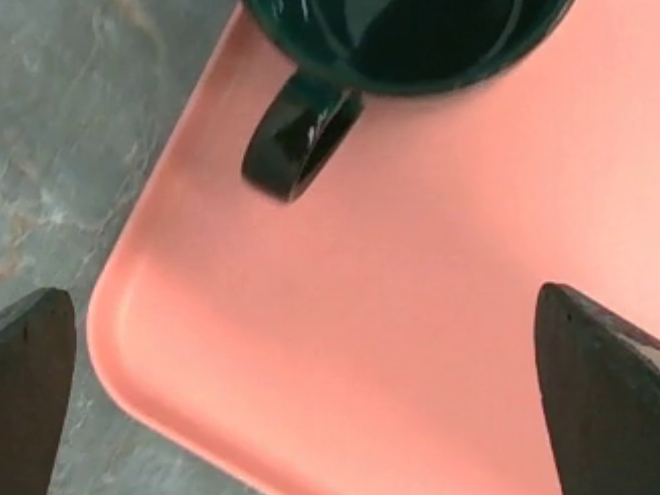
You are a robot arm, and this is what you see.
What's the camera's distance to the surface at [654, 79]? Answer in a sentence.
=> Measured from the camera, the surface at [654, 79] is 0.276 m away.
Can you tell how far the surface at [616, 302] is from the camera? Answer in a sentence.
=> The camera depth at the surface at [616, 302] is 0.283 m.
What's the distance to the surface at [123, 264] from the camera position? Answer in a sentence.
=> The surface at [123, 264] has a depth from the camera of 0.296 m.
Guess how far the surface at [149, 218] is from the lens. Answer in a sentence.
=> The surface at [149, 218] is at a depth of 0.297 m.
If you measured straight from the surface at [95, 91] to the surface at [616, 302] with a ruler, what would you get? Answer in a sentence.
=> From the surface at [95, 91] to the surface at [616, 302] it is 0.190 m.
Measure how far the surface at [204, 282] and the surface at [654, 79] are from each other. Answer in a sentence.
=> A straight line from the surface at [204, 282] to the surface at [654, 79] would be 0.162 m long.
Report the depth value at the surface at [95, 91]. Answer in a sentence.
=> The distance from the camera to the surface at [95, 91] is 0.301 m.
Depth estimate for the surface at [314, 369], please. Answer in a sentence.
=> The estimated depth of the surface at [314, 369] from the camera is 0.296 m.
